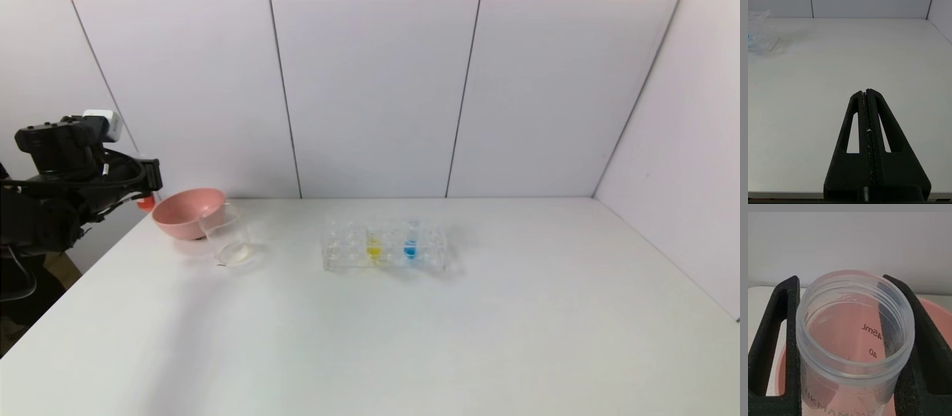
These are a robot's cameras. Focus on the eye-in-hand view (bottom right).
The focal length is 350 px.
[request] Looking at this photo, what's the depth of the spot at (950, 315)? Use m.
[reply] around 0.274m
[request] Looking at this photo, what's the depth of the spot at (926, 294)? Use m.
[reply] around 0.386m
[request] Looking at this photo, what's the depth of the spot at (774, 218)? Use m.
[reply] around 0.322m
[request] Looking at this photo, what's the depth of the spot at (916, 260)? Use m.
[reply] around 0.348m
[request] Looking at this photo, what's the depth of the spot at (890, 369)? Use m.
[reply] around 0.087m
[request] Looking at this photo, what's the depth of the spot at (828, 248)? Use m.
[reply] around 0.346m
